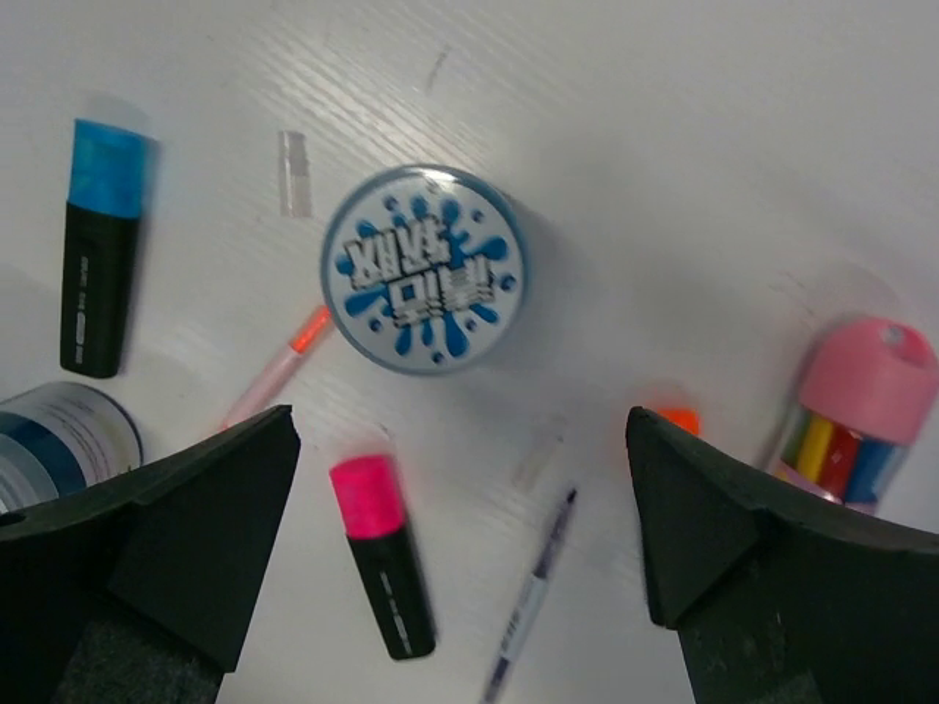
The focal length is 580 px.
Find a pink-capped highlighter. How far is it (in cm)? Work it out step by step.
Location: (367, 487)
Endpoints: (357, 565), (415, 550)
Size in pixels = sqrt((415 - 357)^2 + (565 - 550)^2) = 60 px
Physical size: about 2.7 cm
Depth = focal length * physical size / size in pixels = 580 * 2.7 / 60 = 26.1 cm
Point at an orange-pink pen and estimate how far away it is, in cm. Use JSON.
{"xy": [282, 367], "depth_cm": 25.2}
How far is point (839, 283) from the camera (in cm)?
23.4
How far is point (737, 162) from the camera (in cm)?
22.4
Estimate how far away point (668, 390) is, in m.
0.248
